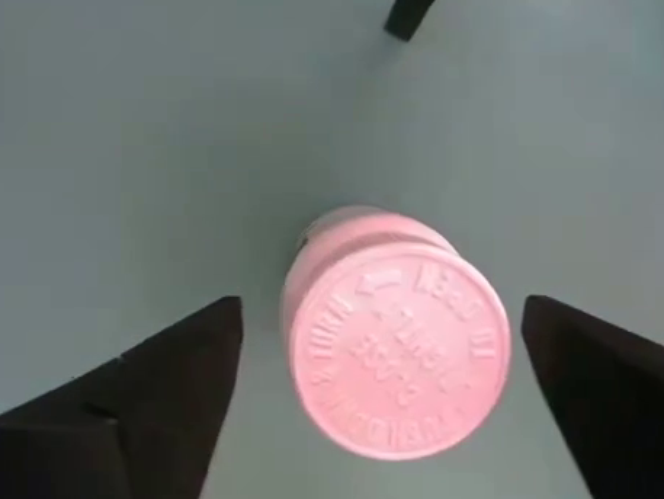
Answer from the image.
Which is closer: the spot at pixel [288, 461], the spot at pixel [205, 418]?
the spot at pixel [205, 418]
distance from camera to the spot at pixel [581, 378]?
84 mm
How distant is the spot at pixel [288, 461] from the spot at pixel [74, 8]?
192 mm
